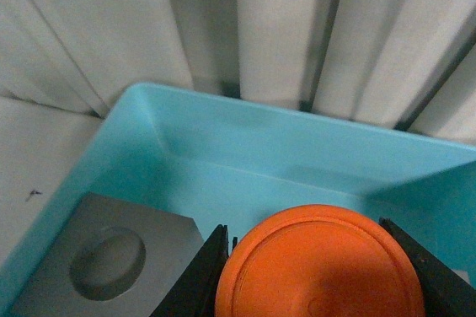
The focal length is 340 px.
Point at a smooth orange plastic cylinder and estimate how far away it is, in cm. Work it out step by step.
Pixel: (320, 284)
Edge pixels: (219, 279), (418, 279)
Span in pixels = 418 - 219 = 199 px
Real span ≈ 4.4 cm
Depth = focal length × real span / span in pixels = 340 × 4.4 / 199 = 7.5 cm
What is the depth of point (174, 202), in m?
0.356
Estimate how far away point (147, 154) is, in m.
0.346
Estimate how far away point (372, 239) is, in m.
0.079
